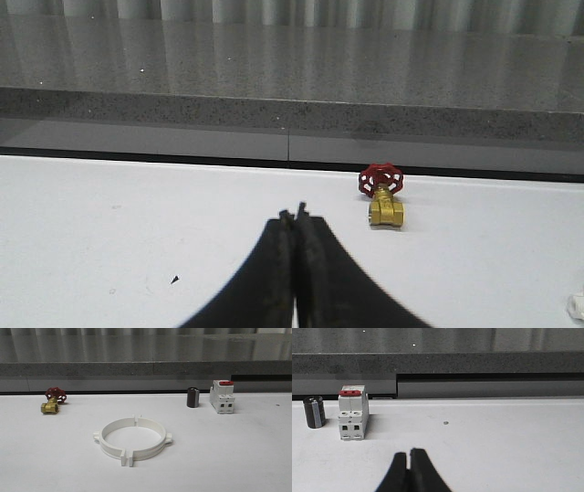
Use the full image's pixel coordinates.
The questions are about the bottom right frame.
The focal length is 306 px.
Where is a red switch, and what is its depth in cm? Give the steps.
Pixel: (352, 413)
Edge pixels: (353, 385), (353, 439)
Apparent size = 439 - 385 = 54 px
Physical size ≈ 8.1 cm
Depth = focal length × physical size / apparent size = 306 × 8.1 / 54 = 45.9 cm
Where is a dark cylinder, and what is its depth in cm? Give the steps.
Pixel: (314, 411)
Edge pixels: (312, 396), (317, 428)
Apparent size = √((317 - 312)² + (428 - 396)²) = 32 px
Physical size ≈ 5.1 cm
Depth = focal length × physical size / apparent size = 306 × 5.1 / 32 = 48.8 cm
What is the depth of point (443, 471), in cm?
39.4
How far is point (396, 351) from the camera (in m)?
0.552
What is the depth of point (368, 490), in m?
0.366
